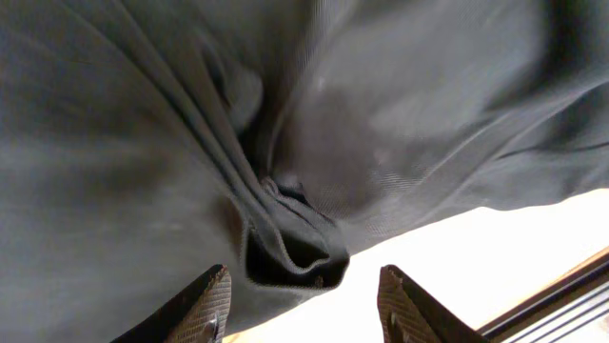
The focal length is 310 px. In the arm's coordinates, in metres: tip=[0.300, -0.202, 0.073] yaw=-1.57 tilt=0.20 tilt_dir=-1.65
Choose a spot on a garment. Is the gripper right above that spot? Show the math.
Garment: pixel (245, 134)
Spot straight below the gripper: (280, 196)
Error right in the picture ~ -0.013 m
Error up in the picture ~ 0.025 m
Picture right, in the arm's axes = (cos(yaw), sin(yaw)) = (cos(-1.57), sin(-1.57)) = (0.001, -1.000)
Picture up, in the arm's axes = (-sin(yaw), cos(yaw)) = (1.000, 0.001)
Move = error right * picture right + error up * picture up = -0.013 * (0.001, -1.000) + 0.025 * (1.000, 0.001) = (0.025, 0.013) m
New position = tip + move = (0.300, -0.202) + (0.025, 0.013) = (0.325, -0.189) m
Distance to move = sqrt(0.025**2 + 0.013**2) = 0.028 m
Lined up (within 0.02 m)? 0.028 >= 0.02, so no
